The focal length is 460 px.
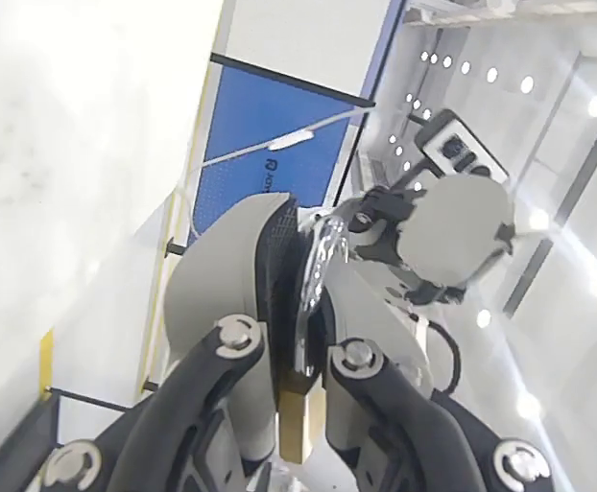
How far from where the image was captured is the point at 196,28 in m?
0.51

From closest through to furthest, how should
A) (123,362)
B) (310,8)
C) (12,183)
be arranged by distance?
(12,183) → (310,8) → (123,362)

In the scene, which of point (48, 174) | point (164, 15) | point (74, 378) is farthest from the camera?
point (74, 378)

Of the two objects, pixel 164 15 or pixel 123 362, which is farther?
pixel 123 362

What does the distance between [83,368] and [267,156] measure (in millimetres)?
1830

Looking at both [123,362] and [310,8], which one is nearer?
[310,8]

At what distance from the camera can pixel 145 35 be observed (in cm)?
38.1

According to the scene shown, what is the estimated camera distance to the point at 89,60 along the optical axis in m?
0.30

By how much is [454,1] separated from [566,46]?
239.7 centimetres

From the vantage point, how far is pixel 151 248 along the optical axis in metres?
3.31

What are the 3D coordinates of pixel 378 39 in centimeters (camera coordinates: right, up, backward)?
(50.7, 130.6, -286.0)

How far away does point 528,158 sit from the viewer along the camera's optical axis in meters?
8.07

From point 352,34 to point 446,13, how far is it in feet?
23.79

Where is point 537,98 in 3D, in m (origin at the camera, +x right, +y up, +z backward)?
(4.328, 2.681, -8.097)

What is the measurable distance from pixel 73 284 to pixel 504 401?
8.46m

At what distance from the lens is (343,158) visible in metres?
3.26

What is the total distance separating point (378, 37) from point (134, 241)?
2007mm

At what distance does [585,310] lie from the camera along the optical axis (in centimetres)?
699.5

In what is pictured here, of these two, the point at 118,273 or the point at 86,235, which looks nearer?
the point at 86,235

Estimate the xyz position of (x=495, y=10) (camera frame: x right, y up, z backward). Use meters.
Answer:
(3.701, 4.433, -8.343)

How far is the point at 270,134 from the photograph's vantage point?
10.678 feet

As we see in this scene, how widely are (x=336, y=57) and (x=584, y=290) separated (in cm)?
623.2

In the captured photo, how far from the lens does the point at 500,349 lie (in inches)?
308.85
